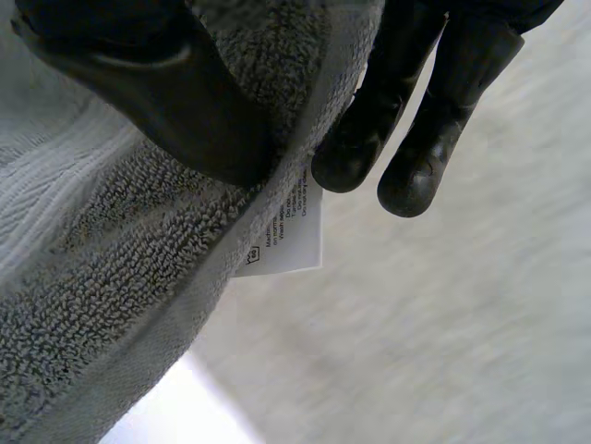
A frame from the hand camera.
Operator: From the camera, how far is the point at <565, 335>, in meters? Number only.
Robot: 0.469
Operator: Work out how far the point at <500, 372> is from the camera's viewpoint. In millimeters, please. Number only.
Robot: 487
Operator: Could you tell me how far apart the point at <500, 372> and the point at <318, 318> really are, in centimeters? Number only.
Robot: 25.5
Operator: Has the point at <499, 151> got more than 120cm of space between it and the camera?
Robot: Nope
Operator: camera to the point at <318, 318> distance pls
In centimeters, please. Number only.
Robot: 54.2
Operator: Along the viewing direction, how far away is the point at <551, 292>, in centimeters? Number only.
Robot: 47.2
